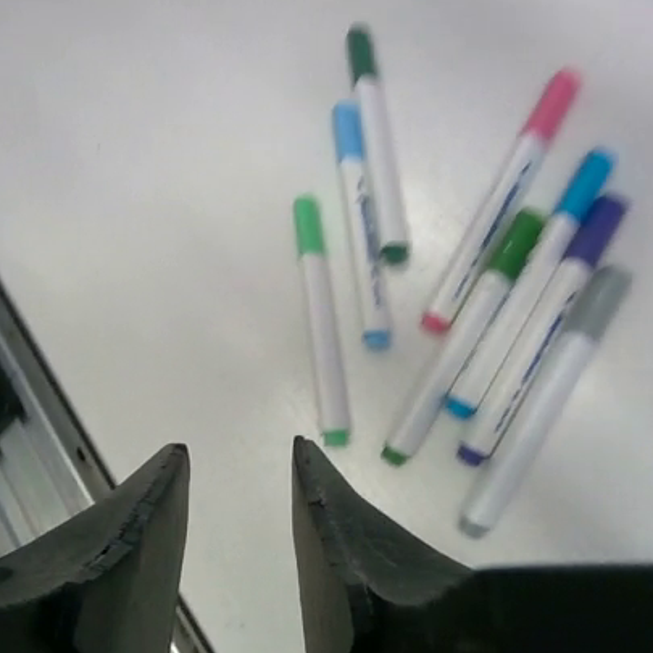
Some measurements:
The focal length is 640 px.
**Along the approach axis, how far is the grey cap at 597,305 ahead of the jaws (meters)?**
approx. 0.100 metres

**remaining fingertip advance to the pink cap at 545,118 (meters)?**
approx. 0.171 metres

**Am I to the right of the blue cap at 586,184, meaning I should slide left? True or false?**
false

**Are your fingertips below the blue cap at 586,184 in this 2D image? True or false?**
true

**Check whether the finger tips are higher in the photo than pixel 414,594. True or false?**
true

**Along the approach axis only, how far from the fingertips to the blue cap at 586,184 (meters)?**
approx. 0.140 metres

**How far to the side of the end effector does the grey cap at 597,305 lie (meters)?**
right by 0.139 metres

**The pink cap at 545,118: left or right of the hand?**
right

